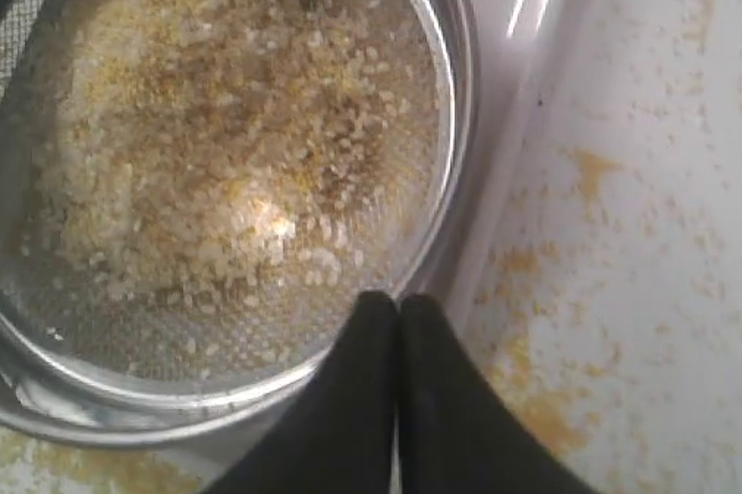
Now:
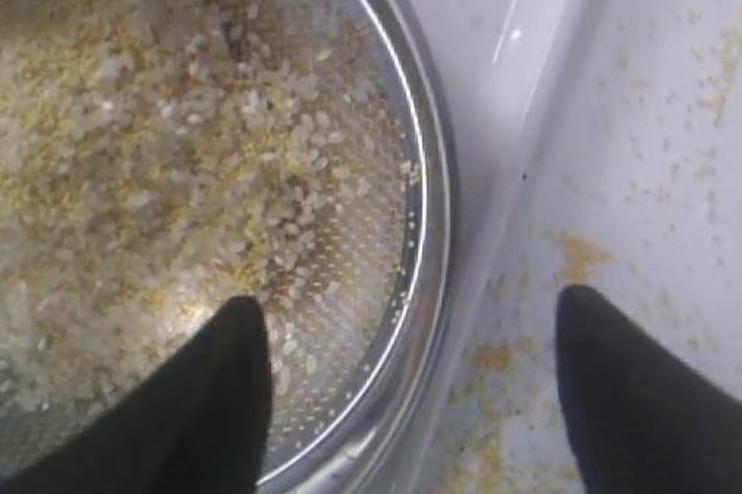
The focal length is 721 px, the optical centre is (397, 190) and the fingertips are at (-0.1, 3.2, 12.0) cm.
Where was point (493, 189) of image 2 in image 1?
[512, 110]
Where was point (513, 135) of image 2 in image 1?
[528, 61]
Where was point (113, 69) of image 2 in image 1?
[213, 3]
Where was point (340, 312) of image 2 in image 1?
[384, 214]
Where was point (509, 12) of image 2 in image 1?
out of view
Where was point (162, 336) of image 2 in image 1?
[235, 227]
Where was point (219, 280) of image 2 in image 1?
[284, 183]
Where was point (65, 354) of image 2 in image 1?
[155, 238]
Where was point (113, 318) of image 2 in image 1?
[197, 203]
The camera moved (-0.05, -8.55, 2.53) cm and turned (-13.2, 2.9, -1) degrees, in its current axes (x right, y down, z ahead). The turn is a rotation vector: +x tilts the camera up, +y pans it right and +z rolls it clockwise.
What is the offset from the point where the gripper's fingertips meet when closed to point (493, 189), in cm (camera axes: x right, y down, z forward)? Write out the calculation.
Same point in image 1: (512, 110)
Lens distortion: small
With the camera's turn undone = (512, 110) rotated by (13.2, -2.9, 1) degrees = (483, -63)
Disparity in y = -63 - 189 = -252 px
Pixels from centre = -63 - 190 = -253 px
Depth = (focal length * move down - pixels from centre * move ahead) / disparity = (721 * (-8.55) - (-253) * 2.53) / (-252) = (-6164.55 - (-640.09)) / (-252) = -5524.46 / (-252) = 21.9 cm
Right of the camera = (x - centre x) * depth / focal length = (493 - 397) * 21.9 / 721 = 2.9 cm
Down from the camera = (y - centre y) * depth / focal length = (189 - 190) * 21.9 / 721 = 0.0 cm
From the fingertips = (right, down, depth) - fingertips = (2.9, 0.0, 21.9) - (-0.1, 3.2, 12.0) = (3.0, -3.2, 9.9) cm
Between the fingers? no
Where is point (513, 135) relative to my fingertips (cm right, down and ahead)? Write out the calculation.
Same point in image 1: (528, 61)
Lens distortion: small
With the camera's turn undone = (528, 61) rotated by (13.2, -2.9, 1) degrees = (502, -117)
Disparity in y = -117 - 135 = -252 px
Pixels from centre = -117 - 190 = -307 px
Depth = (focal length * move down - pixels from centre * move ahead) / disparity = (721 * (-8.55) - (-307) * 2.53) / (-252) = (-6164.55 - (-776.71)) / (-252) = -5387.84 / (-252) = 21.4 cm
Right of the camera = (x - centre x) * depth / focal length = (513 - 397) * 21.4 / 721 = 3.4 cm
Down from the camera = (y - centre y) * depth / focal length = (135 - 190) * 21.4 / 721 = -1.6 cm
From the fingertips = (right, down, depth) - fingertips = (3.4, -1.6, 21.4) - (-0.1, 3.2, 12.0) = (3.5, -4.8, 9.4) cm
Between the fingers? no
